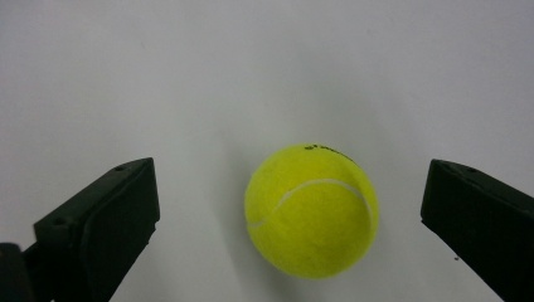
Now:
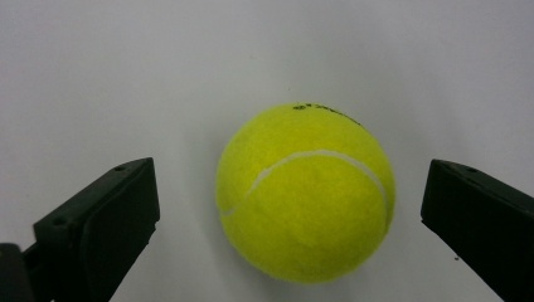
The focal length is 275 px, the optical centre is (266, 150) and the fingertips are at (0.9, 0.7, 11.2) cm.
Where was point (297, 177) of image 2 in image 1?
[311, 197]
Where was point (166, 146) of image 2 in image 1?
[193, 173]
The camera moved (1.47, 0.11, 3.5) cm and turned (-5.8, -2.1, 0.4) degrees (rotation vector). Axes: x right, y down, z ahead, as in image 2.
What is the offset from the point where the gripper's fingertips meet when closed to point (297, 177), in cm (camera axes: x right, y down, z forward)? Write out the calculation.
Same point in image 1: (311, 197)
Lens distortion: small
Without the rotation = (311, 197) rotated by (5.8, 2.1, -0.4) degrees = (321, 169)
Disparity in x = 321 - 297 = 24 px
Pixels from centre = 321 - 266 = 55 px
Depth = (focal length * move right - pixels from centre * move ahead) / disparity = (275 * 1.47 - 55 * 3.5) / 24 = (404.25 - 192.5) / 24 = 211.75 / 24 = 8.8 cm
Right of the camera = (x - centre x) * depth / focal length = (297 - 266) * 8.8 / 275 = 1.0 cm
Down from the camera = (y - centre y) * depth / focal length = (177 - 150) * 8.8 / 275 = 0.9 cm
From the fingertips = (right, down, depth) - fingertips = (1.0, 0.9, 8.8) - (0.9, 0.7, 11.2) = (0.1, 0.2, -2.4) cm
If I closed now, would that point be between the fingertips? yes
